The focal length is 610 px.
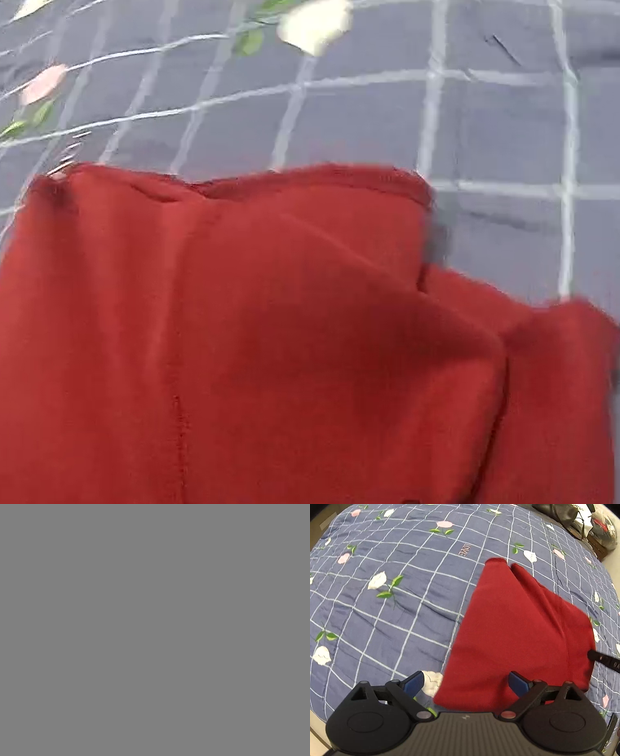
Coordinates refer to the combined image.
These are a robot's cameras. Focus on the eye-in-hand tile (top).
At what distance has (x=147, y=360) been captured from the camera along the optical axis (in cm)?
19.9

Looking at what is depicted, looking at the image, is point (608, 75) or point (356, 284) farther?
point (608, 75)

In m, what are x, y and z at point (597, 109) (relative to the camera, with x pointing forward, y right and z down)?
(0.240, 0.120, -0.067)

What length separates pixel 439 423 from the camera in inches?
5.77

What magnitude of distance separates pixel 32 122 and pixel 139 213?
11.09 inches

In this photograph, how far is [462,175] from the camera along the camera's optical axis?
25.0cm

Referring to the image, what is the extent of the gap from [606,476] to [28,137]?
1.473ft

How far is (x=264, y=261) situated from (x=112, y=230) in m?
0.077

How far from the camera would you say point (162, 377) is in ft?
0.637

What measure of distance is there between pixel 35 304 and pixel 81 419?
62 millimetres

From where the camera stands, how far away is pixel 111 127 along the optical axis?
1.275 feet

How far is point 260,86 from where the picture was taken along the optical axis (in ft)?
1.106

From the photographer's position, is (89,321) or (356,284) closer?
(356,284)

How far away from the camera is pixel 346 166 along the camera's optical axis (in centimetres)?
23.6

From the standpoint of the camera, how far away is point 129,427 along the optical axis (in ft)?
0.635

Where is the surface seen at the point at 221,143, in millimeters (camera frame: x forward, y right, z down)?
(324, -48, -59)

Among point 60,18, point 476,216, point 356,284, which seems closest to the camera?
point 356,284
